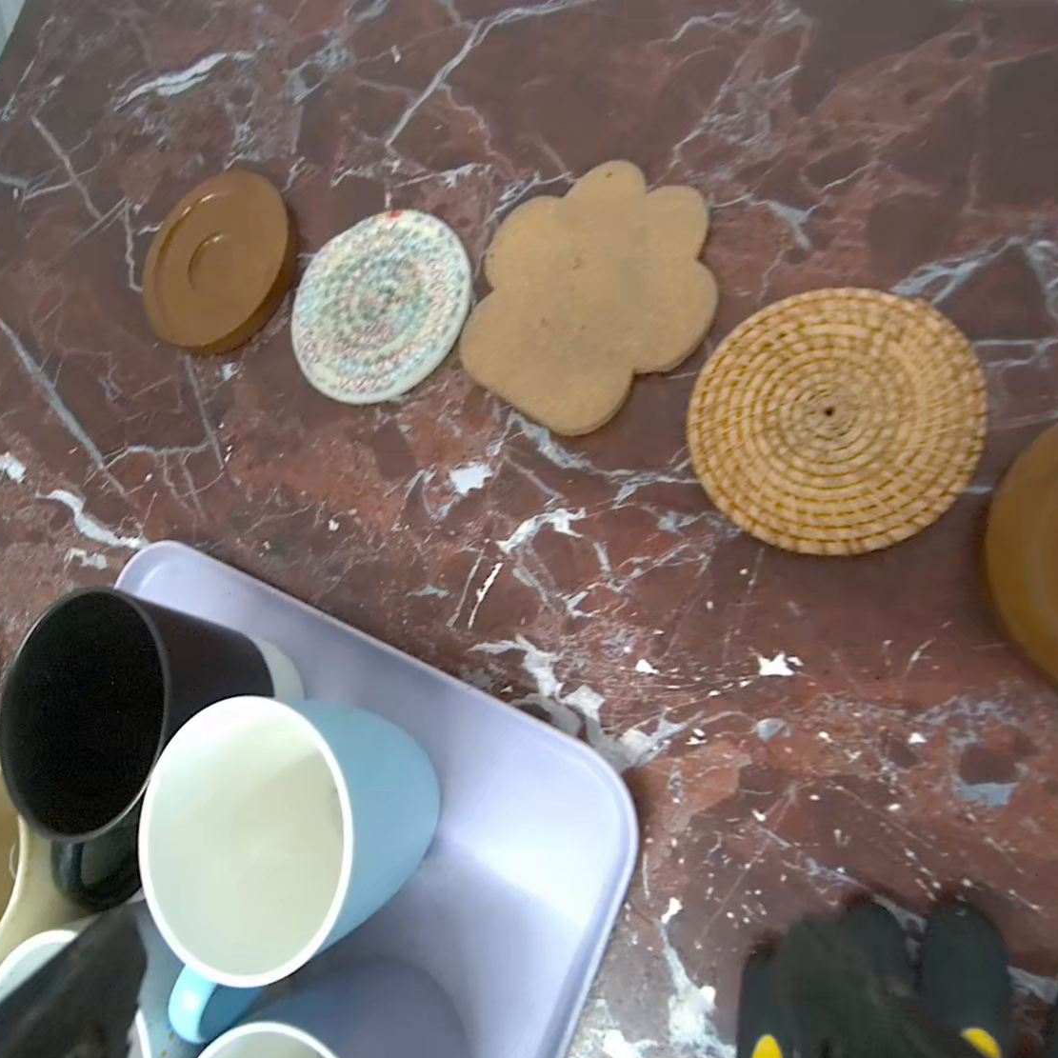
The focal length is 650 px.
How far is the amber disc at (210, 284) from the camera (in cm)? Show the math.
True span ≈ 10.7 cm
Opposite edges: (179, 344), (266, 180)
Span in the image = √((266 - 179)² + (344 - 180)²) = 186 px
Distance = focal length · true span / span in the image = 650 · 10.7 / 186 = 37.4 cm
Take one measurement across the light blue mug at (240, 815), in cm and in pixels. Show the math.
True span ≈ 8.4 cm
Opposite edges: (176, 733), (337, 940)
Span in the image = √((337 - 176)² + (940 - 733)²) = 262 px
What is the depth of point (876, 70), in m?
0.284
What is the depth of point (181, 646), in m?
0.247
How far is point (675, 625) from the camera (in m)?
0.274
